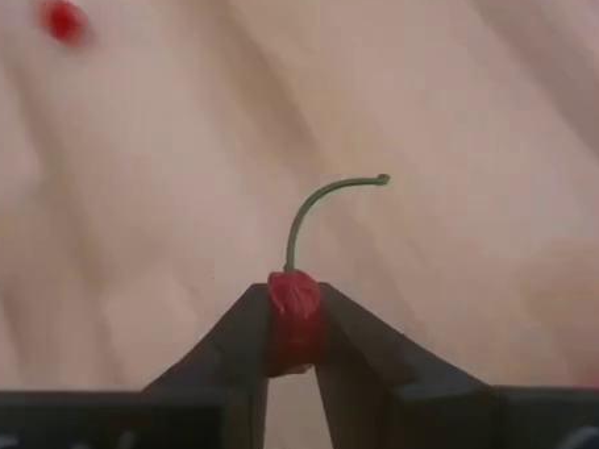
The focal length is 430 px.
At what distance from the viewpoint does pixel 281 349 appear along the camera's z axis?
0.092 m

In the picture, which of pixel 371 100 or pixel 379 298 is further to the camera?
pixel 371 100

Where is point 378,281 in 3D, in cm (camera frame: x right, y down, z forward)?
(3.6, 2.7, 20.5)

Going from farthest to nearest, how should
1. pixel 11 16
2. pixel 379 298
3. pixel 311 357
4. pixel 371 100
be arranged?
pixel 11 16 → pixel 371 100 → pixel 379 298 → pixel 311 357

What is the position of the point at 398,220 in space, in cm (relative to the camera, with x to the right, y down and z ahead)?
(4.7, -0.2, 21.1)

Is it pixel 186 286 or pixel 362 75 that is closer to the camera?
pixel 186 286

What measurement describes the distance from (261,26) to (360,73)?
63 mm

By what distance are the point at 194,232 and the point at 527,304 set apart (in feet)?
0.519

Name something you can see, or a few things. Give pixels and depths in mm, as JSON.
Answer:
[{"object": "small red cherry", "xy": [292, 317], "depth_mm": 92}]

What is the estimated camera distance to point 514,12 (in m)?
0.232

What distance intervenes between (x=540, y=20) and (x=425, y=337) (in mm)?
172

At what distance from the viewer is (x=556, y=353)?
19.5 cm

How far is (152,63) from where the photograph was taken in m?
0.237

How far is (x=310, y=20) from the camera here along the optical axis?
9.36 inches

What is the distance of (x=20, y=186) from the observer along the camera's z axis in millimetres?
224

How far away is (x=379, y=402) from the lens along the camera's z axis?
0.064 metres

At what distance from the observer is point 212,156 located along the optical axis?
0.730ft

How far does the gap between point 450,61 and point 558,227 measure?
9.7 centimetres
